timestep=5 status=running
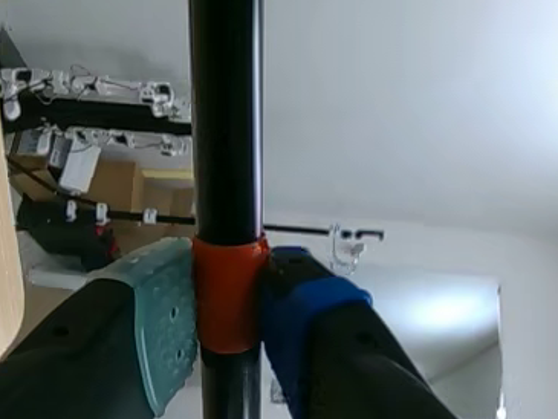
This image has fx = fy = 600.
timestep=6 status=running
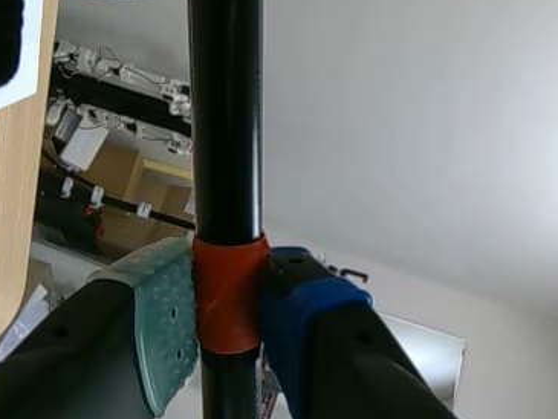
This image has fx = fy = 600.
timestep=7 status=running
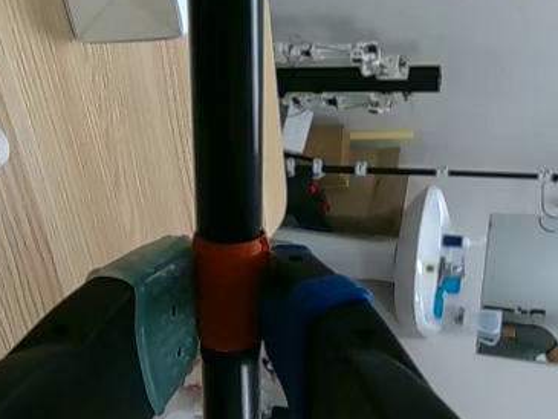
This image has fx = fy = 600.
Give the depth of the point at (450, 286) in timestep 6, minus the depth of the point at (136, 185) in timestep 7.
2.13m
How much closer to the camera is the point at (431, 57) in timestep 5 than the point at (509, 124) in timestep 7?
0.62m
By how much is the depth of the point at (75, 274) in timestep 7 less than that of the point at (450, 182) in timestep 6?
1.56m
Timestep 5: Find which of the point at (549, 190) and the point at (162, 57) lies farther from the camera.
The point at (549, 190)
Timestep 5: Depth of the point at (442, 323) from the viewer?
About 2.46m
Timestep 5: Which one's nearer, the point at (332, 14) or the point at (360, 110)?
The point at (332, 14)
